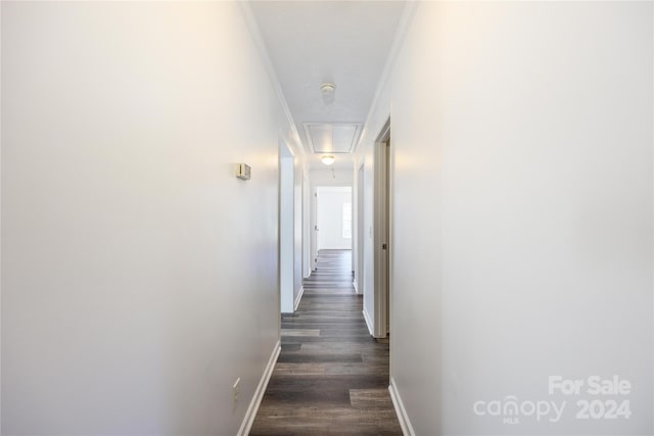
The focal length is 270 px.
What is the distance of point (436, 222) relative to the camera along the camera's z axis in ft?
3.76

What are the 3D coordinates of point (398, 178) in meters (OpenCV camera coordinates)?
(0.49, -0.27, 1.86)

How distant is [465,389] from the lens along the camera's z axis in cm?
91

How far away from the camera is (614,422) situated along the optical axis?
491 mm

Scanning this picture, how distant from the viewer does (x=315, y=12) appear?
150 cm

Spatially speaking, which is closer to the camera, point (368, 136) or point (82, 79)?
point (82, 79)

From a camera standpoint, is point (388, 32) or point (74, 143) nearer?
point (74, 143)

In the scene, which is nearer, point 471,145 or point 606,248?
point 606,248

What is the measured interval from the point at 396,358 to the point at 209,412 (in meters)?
1.24

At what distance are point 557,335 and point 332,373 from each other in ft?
6.41

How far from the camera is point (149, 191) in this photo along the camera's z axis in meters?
0.77

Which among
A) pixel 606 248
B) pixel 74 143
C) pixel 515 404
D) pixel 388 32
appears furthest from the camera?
pixel 388 32

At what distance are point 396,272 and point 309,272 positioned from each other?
385 cm

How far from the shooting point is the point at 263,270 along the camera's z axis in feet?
6.52

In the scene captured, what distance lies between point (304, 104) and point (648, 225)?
107 inches

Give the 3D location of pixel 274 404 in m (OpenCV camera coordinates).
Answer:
(-0.35, 1.26, 1.81)

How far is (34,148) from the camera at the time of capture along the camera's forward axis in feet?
1.68

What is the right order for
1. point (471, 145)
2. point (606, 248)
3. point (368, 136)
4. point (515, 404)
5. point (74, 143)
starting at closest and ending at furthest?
point (606, 248), point (74, 143), point (515, 404), point (471, 145), point (368, 136)

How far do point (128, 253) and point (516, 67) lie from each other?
3.56 ft

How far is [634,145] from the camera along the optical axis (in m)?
0.44

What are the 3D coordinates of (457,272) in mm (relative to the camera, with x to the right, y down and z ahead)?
(467, 194, 966)

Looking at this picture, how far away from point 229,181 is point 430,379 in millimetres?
1325

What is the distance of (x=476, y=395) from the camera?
2.78ft
